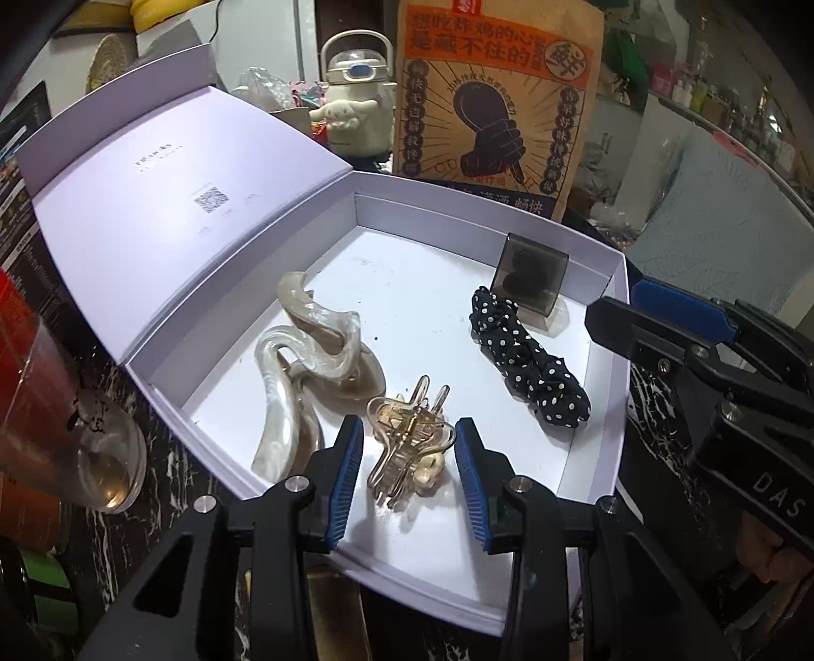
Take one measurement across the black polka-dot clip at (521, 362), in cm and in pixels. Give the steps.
Real size ≈ 2.6 cm
Opposite edges: (504, 377), (541, 346)
Size in pixels = √((541 − 504)² + (377 − 346)²) = 48 px
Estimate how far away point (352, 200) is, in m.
0.24
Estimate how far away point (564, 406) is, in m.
0.14
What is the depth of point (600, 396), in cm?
13.6
